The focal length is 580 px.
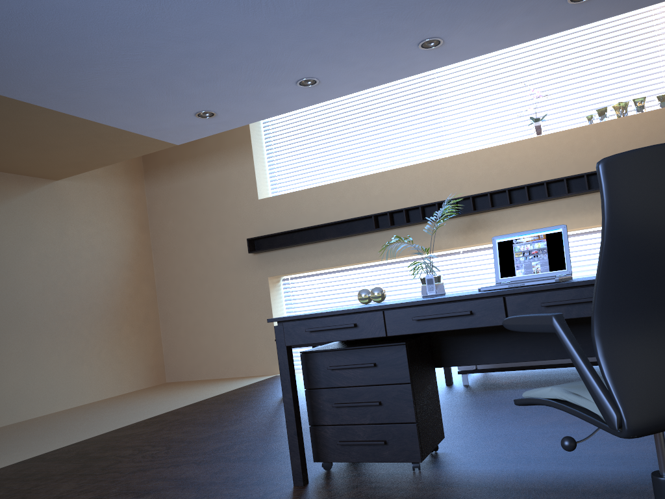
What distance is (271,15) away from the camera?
4131mm

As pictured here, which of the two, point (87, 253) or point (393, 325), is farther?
point (87, 253)

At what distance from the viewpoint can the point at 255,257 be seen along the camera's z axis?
27.6ft

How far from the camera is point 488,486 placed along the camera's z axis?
8.74 ft

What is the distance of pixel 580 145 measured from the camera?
6539mm

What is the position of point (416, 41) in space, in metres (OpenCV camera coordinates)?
(0.71, -1.89, 4.88)

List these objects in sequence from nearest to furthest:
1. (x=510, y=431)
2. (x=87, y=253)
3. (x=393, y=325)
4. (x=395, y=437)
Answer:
(x=393, y=325), (x=395, y=437), (x=510, y=431), (x=87, y=253)

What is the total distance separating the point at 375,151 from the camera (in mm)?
7975

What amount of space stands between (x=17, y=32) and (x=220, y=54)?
1444 mm

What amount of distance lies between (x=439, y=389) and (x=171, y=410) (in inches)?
113

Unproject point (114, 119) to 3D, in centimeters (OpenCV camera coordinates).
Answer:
(-219, -146, 579)

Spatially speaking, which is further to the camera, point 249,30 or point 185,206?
point 185,206

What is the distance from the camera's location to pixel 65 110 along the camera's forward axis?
538 centimetres

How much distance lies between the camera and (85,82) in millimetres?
4835

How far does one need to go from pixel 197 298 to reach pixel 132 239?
1353mm

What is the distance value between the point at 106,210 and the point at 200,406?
3.79m

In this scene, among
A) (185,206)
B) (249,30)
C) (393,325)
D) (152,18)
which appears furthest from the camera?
(185,206)

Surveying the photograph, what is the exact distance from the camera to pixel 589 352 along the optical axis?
10.3 ft

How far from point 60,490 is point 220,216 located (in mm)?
5540

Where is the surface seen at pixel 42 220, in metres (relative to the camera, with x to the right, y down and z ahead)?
(-3.77, -0.57, 7.49)

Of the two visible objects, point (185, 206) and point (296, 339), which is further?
point (185, 206)

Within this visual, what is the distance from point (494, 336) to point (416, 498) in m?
1.13

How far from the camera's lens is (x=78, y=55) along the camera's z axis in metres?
4.35
